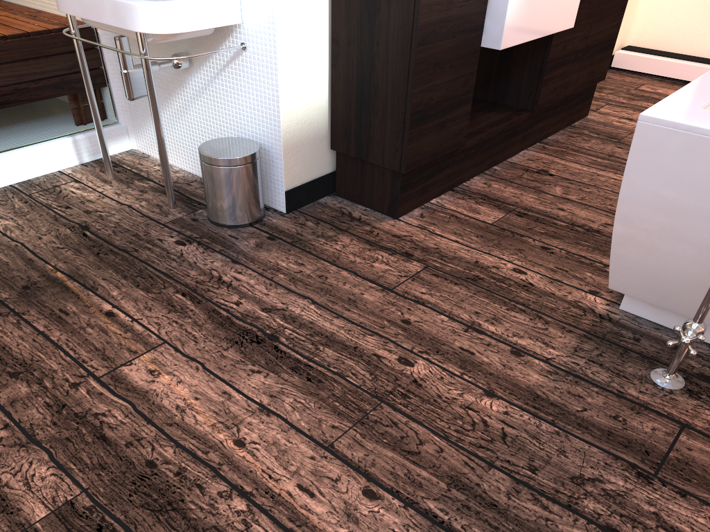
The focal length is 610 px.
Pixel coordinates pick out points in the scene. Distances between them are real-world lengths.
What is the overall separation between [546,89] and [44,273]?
7.45 feet

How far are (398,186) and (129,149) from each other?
140cm

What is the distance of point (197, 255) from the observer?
83.3 inches

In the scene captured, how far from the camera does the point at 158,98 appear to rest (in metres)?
2.59

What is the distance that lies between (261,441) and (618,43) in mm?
4208

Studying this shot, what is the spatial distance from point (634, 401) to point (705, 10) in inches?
146

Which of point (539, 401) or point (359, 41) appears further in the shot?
point (359, 41)

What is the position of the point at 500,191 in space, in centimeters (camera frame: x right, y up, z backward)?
(62, 42, -262)

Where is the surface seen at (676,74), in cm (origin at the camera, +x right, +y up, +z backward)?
(218, 147, -417)

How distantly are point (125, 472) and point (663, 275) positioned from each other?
56.8 inches

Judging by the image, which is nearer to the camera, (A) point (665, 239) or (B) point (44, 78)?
(A) point (665, 239)

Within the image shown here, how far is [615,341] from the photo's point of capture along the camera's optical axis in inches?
70.2

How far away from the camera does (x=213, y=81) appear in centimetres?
231

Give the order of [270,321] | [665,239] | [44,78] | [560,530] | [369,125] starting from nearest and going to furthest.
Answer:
[560,530], [665,239], [270,321], [369,125], [44,78]

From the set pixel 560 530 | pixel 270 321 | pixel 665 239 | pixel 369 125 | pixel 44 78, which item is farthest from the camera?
pixel 44 78

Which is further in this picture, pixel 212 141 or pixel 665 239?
pixel 212 141

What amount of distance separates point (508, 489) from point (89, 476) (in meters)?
0.92

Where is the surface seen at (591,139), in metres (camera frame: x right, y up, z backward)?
(1.23, 0.79, -3.20)

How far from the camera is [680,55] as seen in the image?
4286mm

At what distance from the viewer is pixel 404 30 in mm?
1970

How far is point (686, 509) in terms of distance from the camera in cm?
132

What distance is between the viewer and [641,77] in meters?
4.29

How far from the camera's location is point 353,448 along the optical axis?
143 centimetres
